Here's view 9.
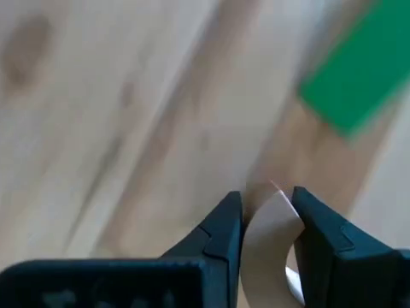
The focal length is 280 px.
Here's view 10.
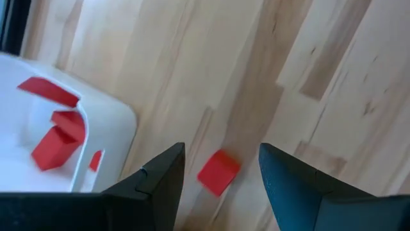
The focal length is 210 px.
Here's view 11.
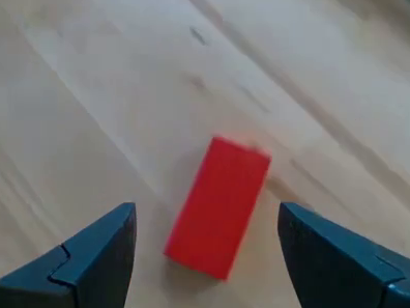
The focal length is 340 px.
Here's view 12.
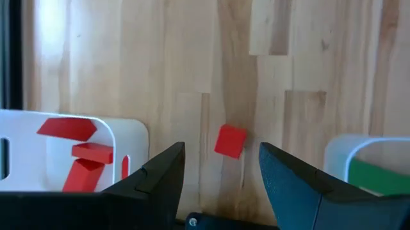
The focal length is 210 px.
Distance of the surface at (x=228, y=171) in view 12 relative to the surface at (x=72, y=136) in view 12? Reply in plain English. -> Close to 223 millimetres.
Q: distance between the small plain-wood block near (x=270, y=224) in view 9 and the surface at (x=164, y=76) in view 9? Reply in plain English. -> Somewhere around 74 millimetres.
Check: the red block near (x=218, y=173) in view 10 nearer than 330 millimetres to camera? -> Yes
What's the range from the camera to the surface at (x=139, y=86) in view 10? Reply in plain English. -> Close to 253 millimetres.
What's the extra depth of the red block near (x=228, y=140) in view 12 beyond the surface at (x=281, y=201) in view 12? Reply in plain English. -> Roughly 152 millimetres.
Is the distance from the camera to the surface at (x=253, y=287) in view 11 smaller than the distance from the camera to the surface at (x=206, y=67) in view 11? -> Yes
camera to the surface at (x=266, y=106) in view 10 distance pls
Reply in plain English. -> That's 209 millimetres.
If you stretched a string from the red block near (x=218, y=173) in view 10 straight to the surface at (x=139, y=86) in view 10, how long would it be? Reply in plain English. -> My estimate is 139 millimetres.
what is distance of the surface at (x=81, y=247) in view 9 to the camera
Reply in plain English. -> The depth is 124 millimetres.
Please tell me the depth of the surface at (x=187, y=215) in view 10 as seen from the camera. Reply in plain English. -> Around 244 millimetres.
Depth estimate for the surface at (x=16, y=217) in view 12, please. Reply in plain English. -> 34 millimetres.
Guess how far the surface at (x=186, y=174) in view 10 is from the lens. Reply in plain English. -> Around 241 millimetres.
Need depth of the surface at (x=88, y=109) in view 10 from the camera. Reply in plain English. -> Roughly 188 millimetres from the viewpoint.
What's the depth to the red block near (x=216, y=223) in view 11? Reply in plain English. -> Looks like 153 millimetres.
